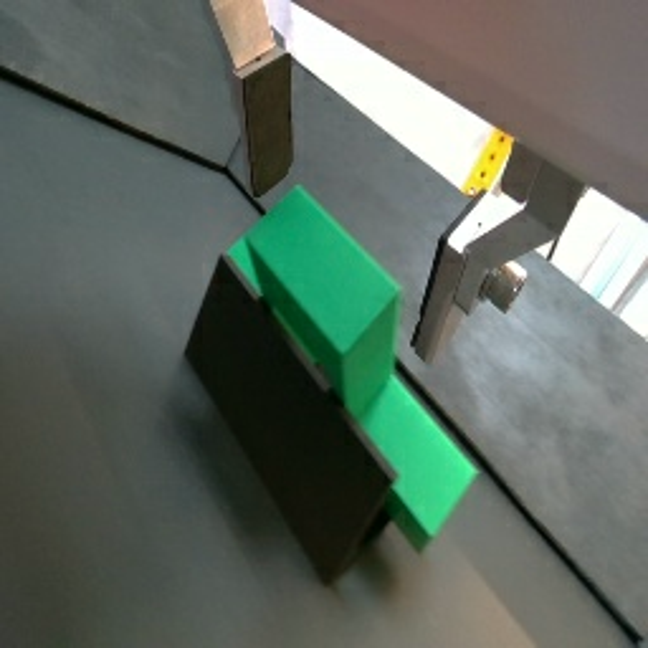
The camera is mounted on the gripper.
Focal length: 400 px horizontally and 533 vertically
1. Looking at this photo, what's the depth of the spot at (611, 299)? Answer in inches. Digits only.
18.5
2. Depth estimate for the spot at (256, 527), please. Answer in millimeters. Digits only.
167
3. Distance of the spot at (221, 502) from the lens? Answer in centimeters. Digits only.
16.6
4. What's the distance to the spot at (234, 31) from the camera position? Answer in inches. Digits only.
5.1
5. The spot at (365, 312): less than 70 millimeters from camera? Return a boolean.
false
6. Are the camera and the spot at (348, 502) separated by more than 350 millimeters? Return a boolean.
false
